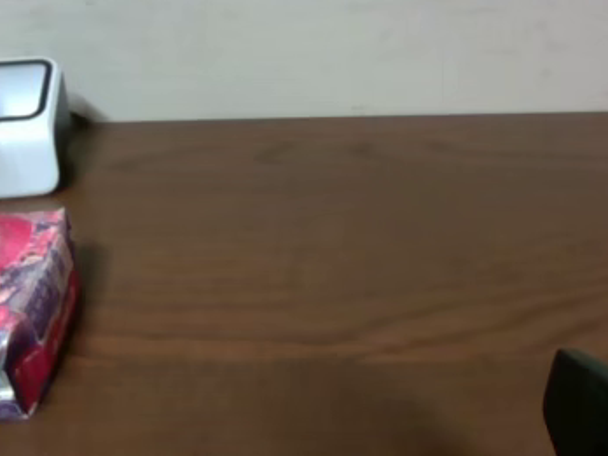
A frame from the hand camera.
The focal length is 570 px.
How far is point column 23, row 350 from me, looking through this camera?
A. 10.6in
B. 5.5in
A

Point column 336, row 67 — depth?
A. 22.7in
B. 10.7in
A

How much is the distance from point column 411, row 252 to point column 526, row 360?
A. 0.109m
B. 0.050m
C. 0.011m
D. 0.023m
A

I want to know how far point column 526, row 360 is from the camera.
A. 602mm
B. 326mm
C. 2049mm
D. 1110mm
B

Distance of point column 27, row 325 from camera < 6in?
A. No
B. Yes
A

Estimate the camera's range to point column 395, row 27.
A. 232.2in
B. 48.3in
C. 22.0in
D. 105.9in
C

